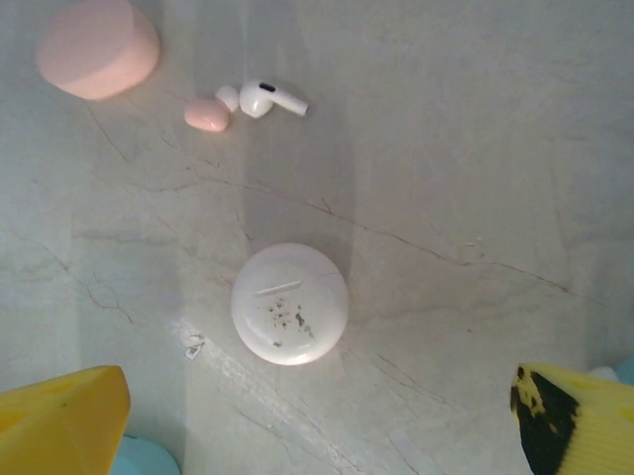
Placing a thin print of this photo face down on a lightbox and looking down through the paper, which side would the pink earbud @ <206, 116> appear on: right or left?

right

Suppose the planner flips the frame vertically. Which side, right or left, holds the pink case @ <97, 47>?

left

